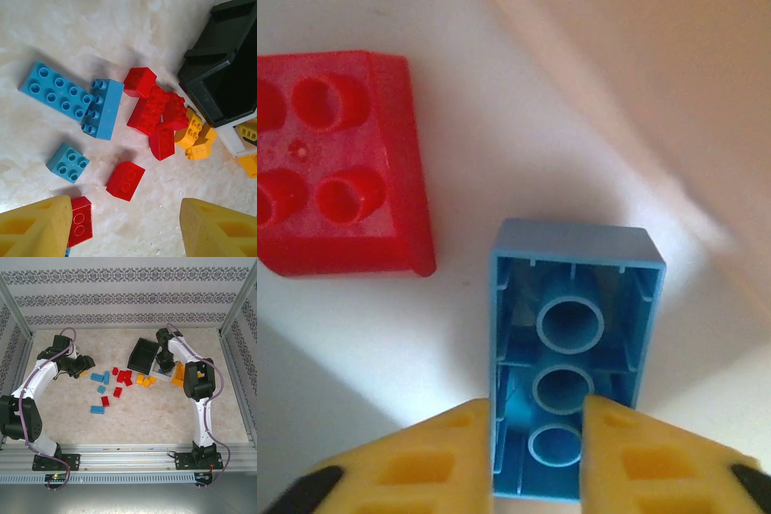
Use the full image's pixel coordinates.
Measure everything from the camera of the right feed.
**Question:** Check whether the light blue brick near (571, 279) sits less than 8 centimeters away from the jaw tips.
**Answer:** yes

